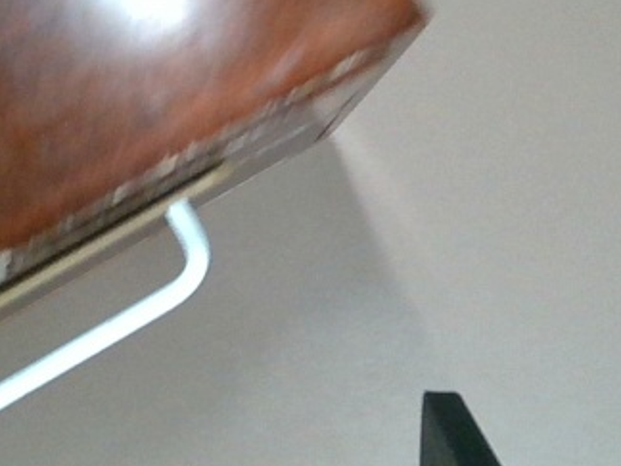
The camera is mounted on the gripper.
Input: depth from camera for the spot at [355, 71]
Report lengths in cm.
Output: Approximately 21.8 cm.
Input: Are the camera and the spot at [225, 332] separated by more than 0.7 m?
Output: no
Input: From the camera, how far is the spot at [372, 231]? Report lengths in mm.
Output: It's 424 mm away.
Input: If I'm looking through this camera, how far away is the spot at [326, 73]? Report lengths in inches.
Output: Maybe 8.3 in.
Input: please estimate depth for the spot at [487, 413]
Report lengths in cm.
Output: Roughly 42.7 cm.
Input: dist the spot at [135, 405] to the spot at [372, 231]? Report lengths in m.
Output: About 0.161 m.
